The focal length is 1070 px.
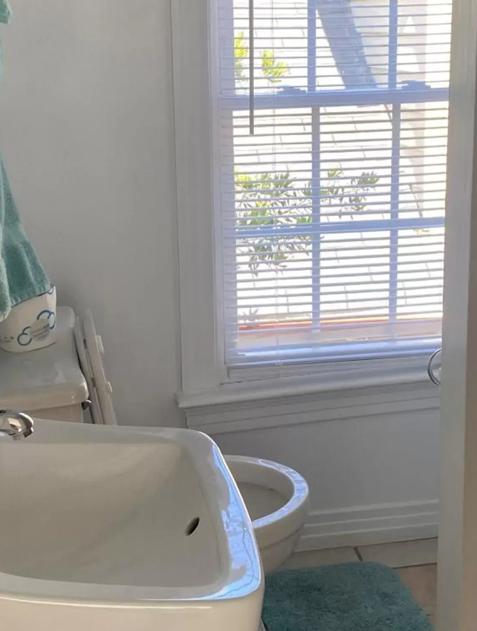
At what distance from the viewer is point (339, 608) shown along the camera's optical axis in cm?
279

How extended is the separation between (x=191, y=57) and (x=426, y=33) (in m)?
0.65

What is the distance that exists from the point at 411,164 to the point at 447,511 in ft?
3.52

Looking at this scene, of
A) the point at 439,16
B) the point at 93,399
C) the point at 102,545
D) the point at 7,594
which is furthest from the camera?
the point at 439,16

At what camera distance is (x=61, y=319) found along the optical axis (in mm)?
2579

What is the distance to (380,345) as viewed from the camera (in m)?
3.06

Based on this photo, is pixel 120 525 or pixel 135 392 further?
pixel 135 392

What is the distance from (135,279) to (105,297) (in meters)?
0.09

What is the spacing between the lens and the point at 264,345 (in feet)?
9.80

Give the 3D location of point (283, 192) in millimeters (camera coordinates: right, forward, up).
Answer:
(121, 2888, 331)

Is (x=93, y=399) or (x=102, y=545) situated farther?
(x=93, y=399)

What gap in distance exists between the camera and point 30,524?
1548 millimetres

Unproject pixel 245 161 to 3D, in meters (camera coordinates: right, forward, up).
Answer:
(0.02, 2.84, 0.41)

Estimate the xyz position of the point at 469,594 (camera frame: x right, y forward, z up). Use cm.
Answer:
(48, 223, -58)

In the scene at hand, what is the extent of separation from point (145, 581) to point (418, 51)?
188cm

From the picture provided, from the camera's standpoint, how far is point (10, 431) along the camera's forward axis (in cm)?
133

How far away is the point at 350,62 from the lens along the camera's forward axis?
2.84 m

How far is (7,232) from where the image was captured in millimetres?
2310

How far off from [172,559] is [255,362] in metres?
1.52

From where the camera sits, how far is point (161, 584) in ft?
4.69

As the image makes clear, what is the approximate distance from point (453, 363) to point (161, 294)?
3.06 ft

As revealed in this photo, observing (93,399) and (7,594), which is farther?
(93,399)

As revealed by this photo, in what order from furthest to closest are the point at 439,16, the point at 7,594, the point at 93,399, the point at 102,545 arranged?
the point at 439,16 > the point at 93,399 > the point at 102,545 > the point at 7,594
